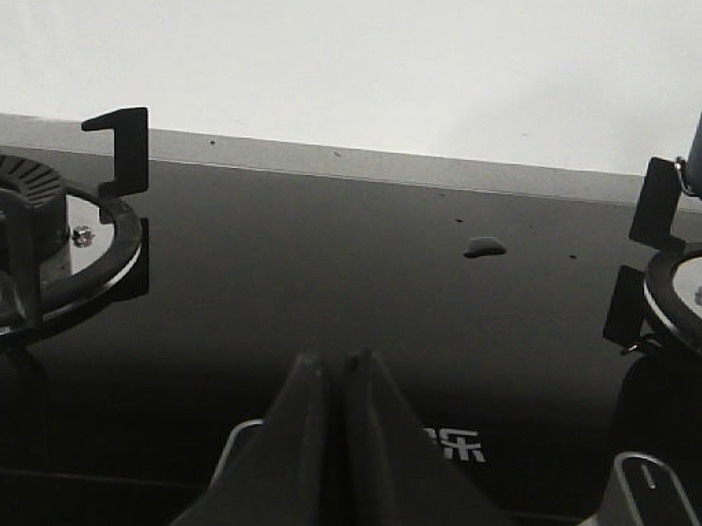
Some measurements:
Which one is closer to the lens, point (171, 510) or point (498, 139), in this image?
A: point (171, 510) B: point (498, 139)
A
Which one is closer to the lens, point (417, 13) or point (354, 435), in this image?
A: point (354, 435) B: point (417, 13)
A
Which one is closer to the lens, point (348, 428) or point (526, 50), in this image?
A: point (348, 428) B: point (526, 50)
A
how far away is point (342, 426) from the camera in this shot
A: 11 cm B: 16 cm C: 7 cm
A
Can you estimate how far point (526, 50) is from point (417, 13)?
A: 3 cm B: 17 cm C: 5 cm D: 9 cm
D
Let me check the distance from point (498, 139) to point (348, 428).
A: 50 cm B: 96 cm
A
